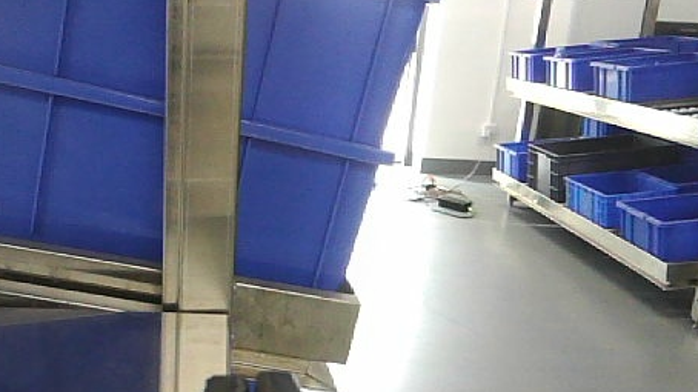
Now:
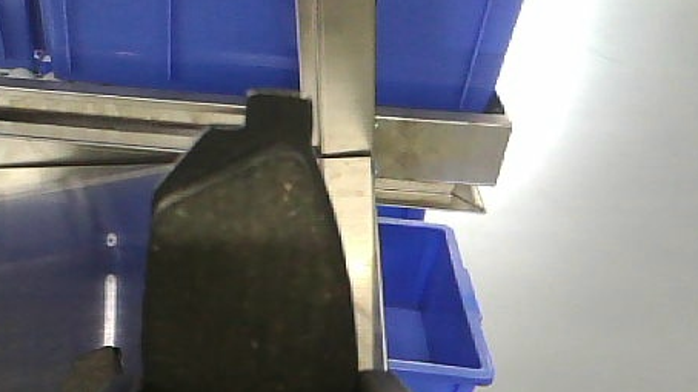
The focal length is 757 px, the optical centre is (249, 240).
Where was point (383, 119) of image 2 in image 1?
[241, 286]
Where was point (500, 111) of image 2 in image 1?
[350, 291]
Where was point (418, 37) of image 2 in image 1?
[277, 216]
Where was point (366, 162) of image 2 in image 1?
[223, 318]
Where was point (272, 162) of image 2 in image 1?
moved
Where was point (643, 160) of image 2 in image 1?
out of view
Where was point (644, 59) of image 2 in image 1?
[478, 322]
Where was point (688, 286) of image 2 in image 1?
out of view
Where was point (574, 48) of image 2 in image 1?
[417, 308]
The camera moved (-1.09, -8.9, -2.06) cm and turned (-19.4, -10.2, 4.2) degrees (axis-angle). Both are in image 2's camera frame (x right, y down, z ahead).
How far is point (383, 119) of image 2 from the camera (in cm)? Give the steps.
Match in image 1: (241, 286)
Lens distortion: small
Corrected for the turn = (241, 286) rotated by (19.4, 10.2, -4.2) degrees = (374, 18)
Disparity in y = 18 - 119 = -101 px
Pixels from centre = 18 - 240 = -222 px
Depth = (focal length * move down - pixels from centre * move ahead) / disparity = (757 * (-8.9) - (-222) * (-2.06)) / (-101) = (-6737.3 - 457.32) / (-101) = -7194.62 / (-101) = 71.2 cm
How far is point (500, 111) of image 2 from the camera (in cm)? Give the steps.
Match in image 1: (350, 291)
Lens distortion: small
Corrected for the turn = (350, 291) rotated by (19.4, 10.2, -4.2) degrees = (494, 12)
Disparity in y = 12 - 111 = -99 px
Pixels from centre = 12 - 240 = -228 px
Depth = (focal length * move down - pixels from centre * move ahead) / disparity = (757 * (-8.9) - (-228) * (-2.06)) / (-99) = (-6737.3 - 469.68) / (-99) = -7206.98 / (-99) = 72.8 cm
